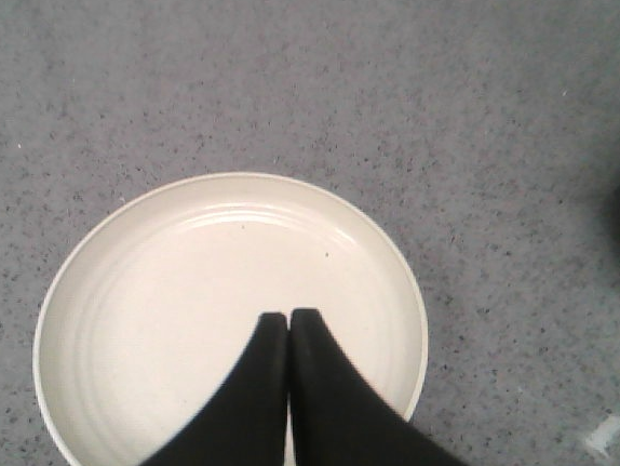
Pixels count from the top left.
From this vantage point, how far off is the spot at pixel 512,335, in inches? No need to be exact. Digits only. 12
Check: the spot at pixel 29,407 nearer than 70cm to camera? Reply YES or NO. YES.
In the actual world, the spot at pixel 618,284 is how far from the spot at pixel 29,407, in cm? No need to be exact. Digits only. 34
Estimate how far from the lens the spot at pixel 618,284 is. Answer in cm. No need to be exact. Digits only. 34
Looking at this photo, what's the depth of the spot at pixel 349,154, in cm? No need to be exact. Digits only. 40
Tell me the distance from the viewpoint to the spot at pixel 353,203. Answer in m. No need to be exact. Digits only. 0.37
